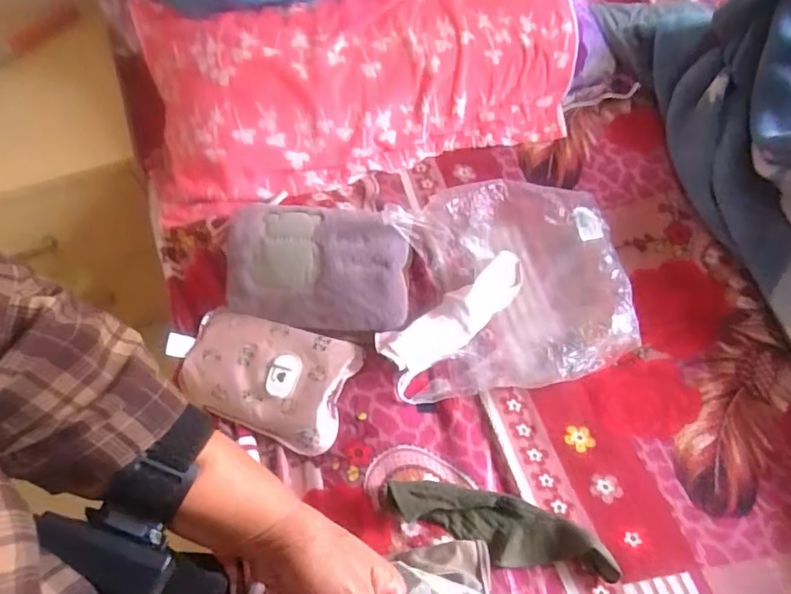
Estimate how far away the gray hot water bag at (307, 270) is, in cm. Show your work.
Edges: (225, 262), (409, 262)
True span ≈ 25.0 cm
Span in pixels = 409 - 225 = 184 px
Focal length ≈ 570 px
Depth = focal length × true span / span in pixels = 570 × 25.0 / 184 = 77.4 cm
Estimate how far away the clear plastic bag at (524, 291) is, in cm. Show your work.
Edges: (375, 337), (640, 337)
True span ≈ 35.9 cm
Span in pixels = 640 - 375 = 265 px
Depth = focal length × true span / span in pixels = 570 × 35.9 / 265 = 77.2 cm
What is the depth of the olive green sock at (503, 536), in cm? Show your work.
Edges: (391, 480), (617, 582)
True span ≈ 29.3 cm
Span in pixels = √((617 - 391)² + (582 - 480)²) = 248 px
Depth = focal length × true span / span in pixels = 570 × 29.3 / 248 = 67.3 cm
